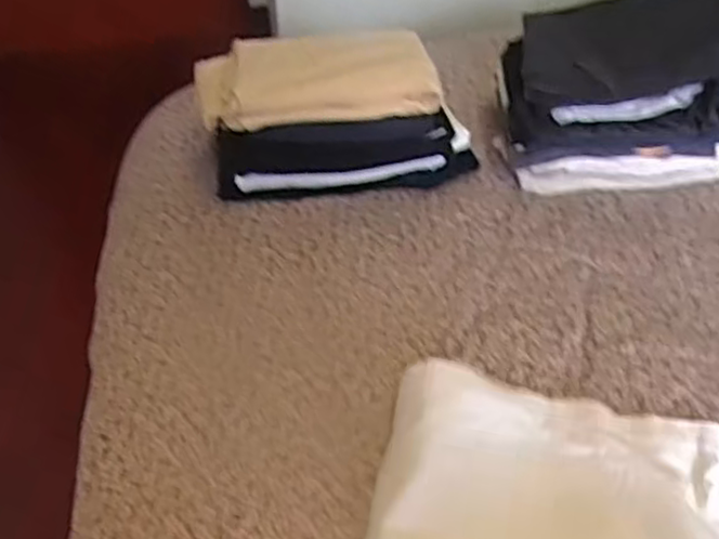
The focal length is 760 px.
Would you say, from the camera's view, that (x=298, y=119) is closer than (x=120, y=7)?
Yes

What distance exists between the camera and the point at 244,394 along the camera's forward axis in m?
0.70

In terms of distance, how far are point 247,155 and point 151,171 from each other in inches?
6.69

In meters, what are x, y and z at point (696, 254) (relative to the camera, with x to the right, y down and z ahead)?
(0.353, -0.015, 0.811)

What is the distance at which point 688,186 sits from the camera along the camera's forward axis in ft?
2.99

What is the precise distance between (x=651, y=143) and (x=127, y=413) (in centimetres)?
63.4

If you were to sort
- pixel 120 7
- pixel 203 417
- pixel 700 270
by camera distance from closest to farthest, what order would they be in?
pixel 203 417 < pixel 700 270 < pixel 120 7

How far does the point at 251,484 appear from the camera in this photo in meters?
0.63

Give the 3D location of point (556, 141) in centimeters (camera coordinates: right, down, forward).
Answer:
(22.5, -14.7, 88.4)

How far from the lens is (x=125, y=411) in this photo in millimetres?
694

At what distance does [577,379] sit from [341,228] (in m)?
0.31

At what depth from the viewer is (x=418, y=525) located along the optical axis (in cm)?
56.3

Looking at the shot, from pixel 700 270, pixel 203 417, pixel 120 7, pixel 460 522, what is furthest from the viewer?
pixel 120 7

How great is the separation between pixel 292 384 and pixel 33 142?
175.5 centimetres

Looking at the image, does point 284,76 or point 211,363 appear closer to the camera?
point 211,363

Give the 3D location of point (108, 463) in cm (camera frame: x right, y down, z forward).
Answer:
(-21.9, 17.0, 65.9)

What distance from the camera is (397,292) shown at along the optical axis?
0.78 meters

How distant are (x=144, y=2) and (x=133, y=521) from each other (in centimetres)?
195.5

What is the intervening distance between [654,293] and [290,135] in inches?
16.87

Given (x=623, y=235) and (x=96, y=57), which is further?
(x=96, y=57)

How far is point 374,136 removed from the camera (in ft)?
2.91

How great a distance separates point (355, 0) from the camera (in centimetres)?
172.0

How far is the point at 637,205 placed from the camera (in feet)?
2.87
